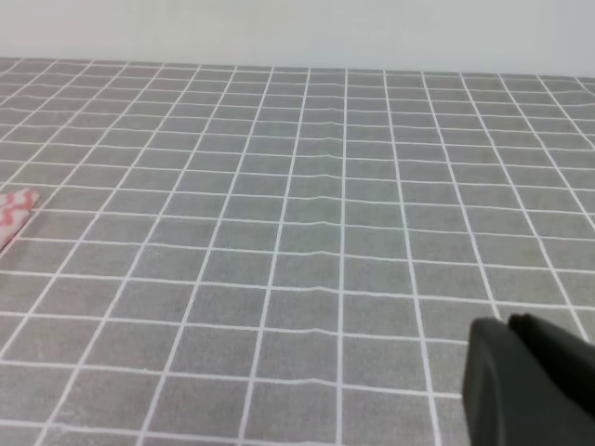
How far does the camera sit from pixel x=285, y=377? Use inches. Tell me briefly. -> 11.8 in from the camera.
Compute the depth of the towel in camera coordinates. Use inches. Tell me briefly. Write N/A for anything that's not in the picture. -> Approximately 17.1 in.
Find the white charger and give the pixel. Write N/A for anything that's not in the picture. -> N/A
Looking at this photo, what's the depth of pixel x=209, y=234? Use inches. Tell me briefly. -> Close to 16.1 in.
